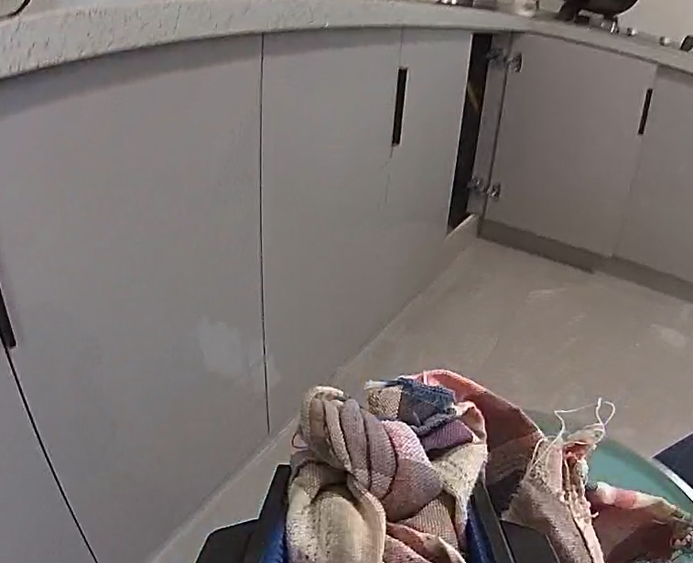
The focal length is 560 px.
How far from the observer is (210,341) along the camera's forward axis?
0.74 meters

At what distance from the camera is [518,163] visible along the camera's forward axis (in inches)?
69.51

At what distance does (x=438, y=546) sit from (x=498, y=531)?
1.2 cm

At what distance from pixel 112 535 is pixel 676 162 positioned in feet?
5.64

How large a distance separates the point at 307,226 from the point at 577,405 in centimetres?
77.8

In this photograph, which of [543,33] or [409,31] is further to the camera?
[543,33]

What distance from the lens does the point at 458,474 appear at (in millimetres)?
105

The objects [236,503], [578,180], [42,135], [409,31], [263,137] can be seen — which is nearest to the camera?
[42,135]

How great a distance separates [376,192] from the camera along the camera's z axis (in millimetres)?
1063

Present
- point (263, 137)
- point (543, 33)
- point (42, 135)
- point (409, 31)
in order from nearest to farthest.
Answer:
point (42, 135) < point (263, 137) < point (409, 31) < point (543, 33)

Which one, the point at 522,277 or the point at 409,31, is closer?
the point at 409,31

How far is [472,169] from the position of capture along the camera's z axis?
186.4 centimetres

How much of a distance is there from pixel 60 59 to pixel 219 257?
0.36m

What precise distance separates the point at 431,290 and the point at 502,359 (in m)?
0.34

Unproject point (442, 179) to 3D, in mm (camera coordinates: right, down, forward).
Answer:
(236, -255, 1380)

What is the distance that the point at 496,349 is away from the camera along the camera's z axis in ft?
4.54

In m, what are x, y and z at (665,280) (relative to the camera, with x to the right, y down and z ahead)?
(1.050, -0.026, 1.664)

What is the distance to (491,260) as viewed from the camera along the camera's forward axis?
1802 millimetres

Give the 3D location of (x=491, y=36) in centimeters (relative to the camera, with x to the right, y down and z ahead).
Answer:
(44.2, -78.5, 163.0)

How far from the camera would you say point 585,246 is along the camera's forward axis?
5.772 feet

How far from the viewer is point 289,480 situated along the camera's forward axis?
108 millimetres

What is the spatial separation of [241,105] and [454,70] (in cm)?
73.0
